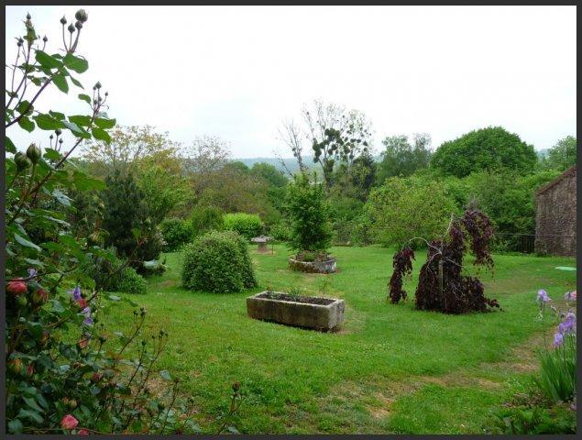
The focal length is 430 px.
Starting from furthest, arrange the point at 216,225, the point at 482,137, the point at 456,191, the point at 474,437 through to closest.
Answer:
1. the point at 482,137
2. the point at 456,191
3. the point at 216,225
4. the point at 474,437

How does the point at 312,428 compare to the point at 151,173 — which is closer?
the point at 312,428

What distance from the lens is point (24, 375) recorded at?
1414 mm

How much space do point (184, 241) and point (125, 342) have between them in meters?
20.8

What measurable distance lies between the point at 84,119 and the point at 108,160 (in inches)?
1200

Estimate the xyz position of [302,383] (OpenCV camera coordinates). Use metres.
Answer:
(0.13, 1.77, 4.71)

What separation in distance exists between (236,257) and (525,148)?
38337mm

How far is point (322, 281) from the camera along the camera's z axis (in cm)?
1362

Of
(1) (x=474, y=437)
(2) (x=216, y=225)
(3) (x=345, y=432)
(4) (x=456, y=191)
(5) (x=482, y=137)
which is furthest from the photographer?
(5) (x=482, y=137)

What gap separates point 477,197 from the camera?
2453cm

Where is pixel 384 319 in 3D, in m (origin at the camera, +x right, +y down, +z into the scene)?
(1.94, 2.07, 9.02)

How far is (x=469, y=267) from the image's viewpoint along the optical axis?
16.3m

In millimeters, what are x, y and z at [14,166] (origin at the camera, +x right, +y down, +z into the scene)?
(-975, -189, 1530)

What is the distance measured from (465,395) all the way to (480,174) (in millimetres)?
24147

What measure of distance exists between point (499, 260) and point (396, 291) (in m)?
9.37

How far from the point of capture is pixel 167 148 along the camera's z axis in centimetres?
3172

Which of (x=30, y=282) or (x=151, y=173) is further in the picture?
(x=151, y=173)

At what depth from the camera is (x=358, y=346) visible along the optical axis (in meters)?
6.70

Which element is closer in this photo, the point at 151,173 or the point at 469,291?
the point at 469,291

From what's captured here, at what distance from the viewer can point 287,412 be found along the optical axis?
13.4 feet

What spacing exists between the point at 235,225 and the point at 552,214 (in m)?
16.9

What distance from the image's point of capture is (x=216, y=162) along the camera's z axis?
112 feet

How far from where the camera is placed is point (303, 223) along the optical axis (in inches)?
653
